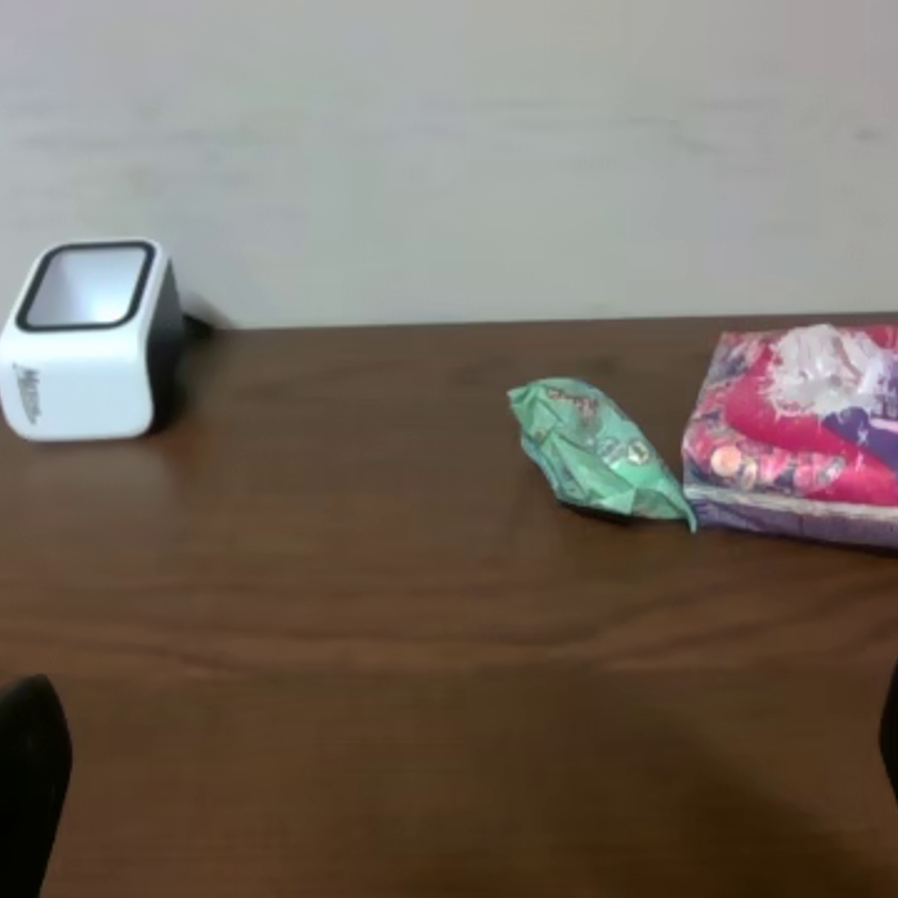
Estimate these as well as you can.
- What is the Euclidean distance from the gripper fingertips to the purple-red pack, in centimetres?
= 31.6
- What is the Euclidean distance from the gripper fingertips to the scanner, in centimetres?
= 42.1
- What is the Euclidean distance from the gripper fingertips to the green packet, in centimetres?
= 30.8
